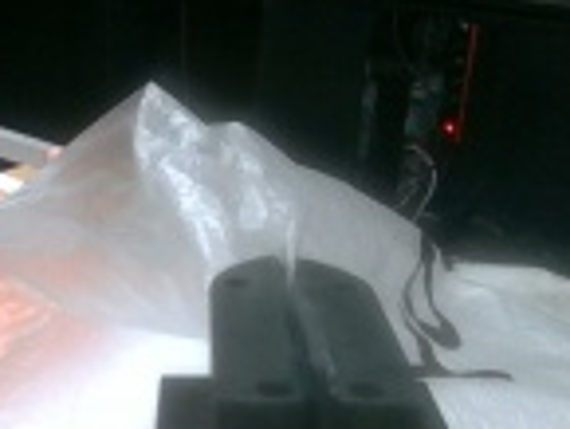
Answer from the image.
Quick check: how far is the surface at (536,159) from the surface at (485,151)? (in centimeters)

~14.0 cm

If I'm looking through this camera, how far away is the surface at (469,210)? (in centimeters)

~206.6 cm

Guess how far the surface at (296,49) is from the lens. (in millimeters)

~1670 mm

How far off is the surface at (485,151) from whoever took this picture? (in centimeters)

~203.2 cm

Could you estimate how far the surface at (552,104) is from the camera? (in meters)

~1.870 m

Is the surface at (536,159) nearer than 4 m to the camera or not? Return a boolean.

true

